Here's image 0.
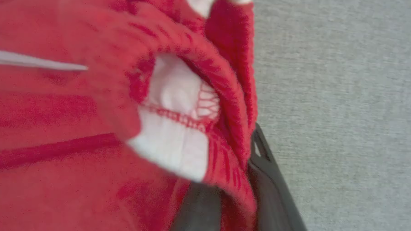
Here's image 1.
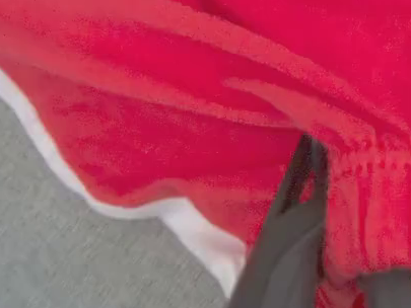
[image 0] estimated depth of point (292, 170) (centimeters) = 12.2
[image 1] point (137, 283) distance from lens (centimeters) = 17.2
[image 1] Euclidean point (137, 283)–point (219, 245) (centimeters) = 3.4
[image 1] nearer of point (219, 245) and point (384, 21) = point (384, 21)
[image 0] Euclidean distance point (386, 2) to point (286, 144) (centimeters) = 9.4
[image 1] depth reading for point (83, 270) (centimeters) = 18.2
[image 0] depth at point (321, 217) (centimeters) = 12.9
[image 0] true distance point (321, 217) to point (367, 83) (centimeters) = 8.2
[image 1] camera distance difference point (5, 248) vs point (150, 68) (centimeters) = 4.2
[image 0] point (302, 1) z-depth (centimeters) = 10.6
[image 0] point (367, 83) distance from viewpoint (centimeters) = 11.4
